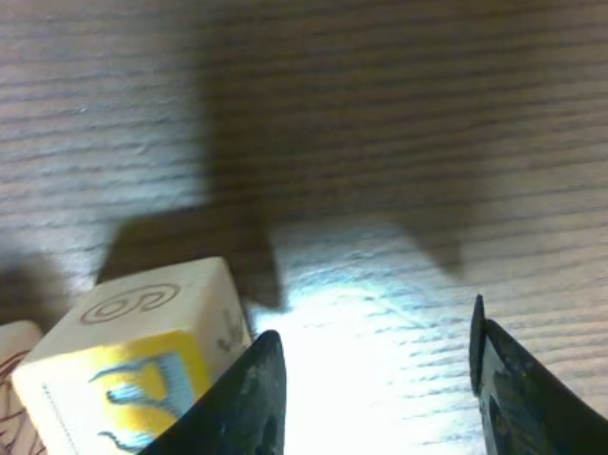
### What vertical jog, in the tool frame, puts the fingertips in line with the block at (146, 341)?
0.017 metres up

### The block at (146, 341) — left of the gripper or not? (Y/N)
Y

